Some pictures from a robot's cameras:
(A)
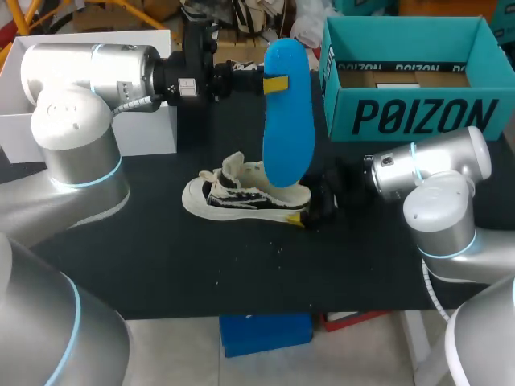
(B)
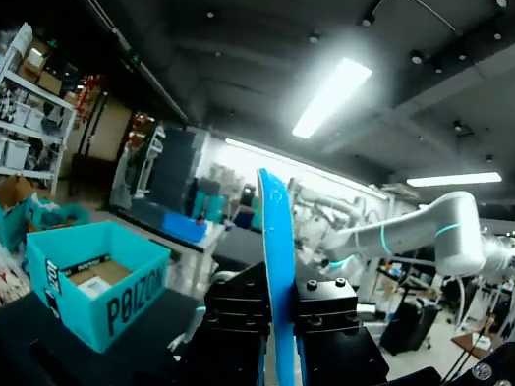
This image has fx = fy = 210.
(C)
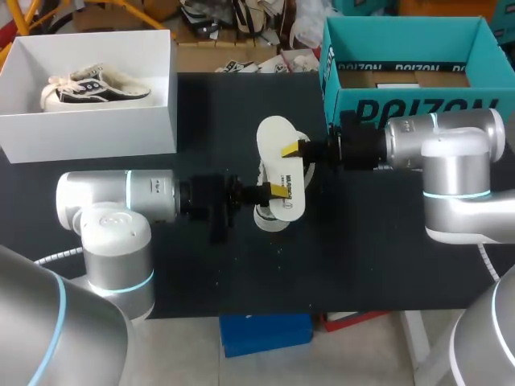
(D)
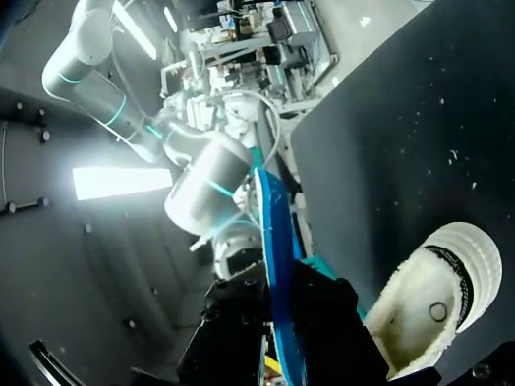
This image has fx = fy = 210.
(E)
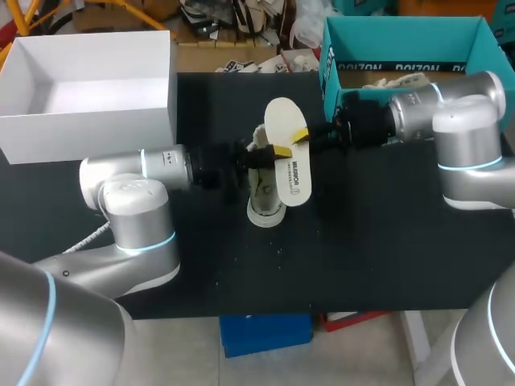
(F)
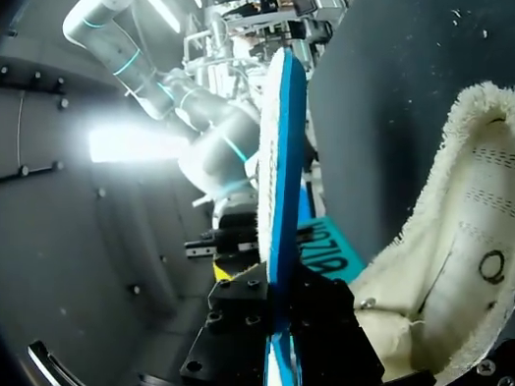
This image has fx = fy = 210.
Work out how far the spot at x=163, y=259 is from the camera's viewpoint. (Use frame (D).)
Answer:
Estimated at 4.04 m.
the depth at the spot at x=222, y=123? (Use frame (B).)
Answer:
Its depth is about 6.03 m.
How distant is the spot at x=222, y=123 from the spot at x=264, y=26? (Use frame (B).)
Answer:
approx 4.06 m
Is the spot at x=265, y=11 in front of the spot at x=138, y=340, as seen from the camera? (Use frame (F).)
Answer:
yes
